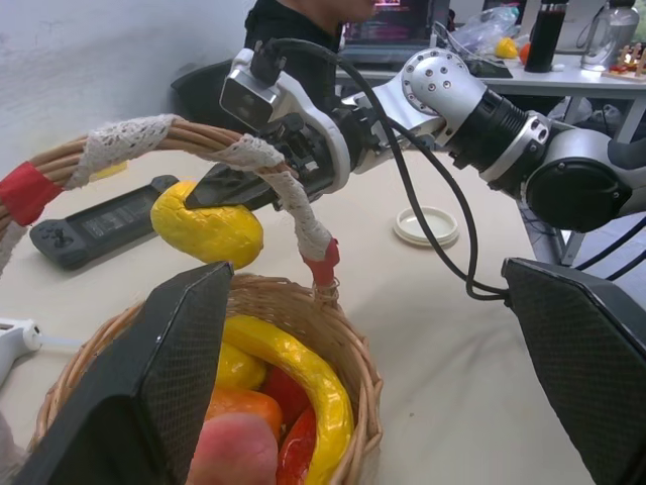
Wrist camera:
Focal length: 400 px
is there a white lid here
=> Yep
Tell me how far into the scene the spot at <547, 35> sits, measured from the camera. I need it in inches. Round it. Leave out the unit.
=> 44
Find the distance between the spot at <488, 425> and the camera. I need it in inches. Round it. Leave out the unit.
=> 12
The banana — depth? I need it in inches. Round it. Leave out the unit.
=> 10
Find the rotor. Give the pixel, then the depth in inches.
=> Not in view
